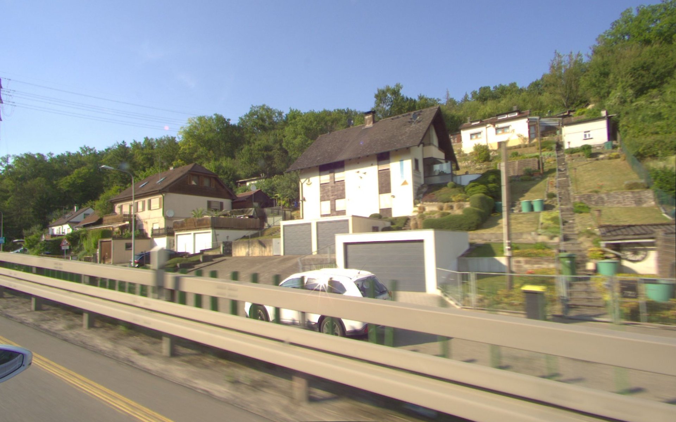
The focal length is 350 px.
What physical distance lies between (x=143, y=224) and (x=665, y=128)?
5686cm

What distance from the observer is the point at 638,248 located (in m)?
13.1

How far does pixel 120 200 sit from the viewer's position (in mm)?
44147

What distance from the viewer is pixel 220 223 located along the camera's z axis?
32.0 m

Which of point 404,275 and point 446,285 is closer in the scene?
point 446,285

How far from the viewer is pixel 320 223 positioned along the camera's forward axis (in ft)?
76.6

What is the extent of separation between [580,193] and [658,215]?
526cm

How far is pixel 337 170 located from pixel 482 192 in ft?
42.8

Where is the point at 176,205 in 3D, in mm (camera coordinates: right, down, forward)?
(-18366, -1322, 39108)

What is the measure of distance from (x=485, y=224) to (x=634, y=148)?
20.1 metres

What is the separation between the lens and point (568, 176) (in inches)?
1315

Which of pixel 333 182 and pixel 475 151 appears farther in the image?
pixel 475 151

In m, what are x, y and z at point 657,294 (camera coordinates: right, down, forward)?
(9.21, 2.15, 9.97)

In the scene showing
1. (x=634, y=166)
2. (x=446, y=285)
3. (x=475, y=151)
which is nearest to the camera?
(x=446, y=285)

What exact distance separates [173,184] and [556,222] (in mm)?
36472

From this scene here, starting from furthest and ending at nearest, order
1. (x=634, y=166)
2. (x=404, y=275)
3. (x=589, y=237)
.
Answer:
(x=634, y=166) → (x=589, y=237) → (x=404, y=275)

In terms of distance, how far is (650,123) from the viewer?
36.5 metres

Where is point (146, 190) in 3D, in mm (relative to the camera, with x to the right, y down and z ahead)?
(-22529, -3107, 40599)

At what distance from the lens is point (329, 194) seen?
110ft

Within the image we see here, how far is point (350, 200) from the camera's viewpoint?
105 ft

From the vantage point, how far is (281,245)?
82.3 feet

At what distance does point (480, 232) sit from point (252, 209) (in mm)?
22858

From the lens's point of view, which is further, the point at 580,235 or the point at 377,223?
the point at 377,223
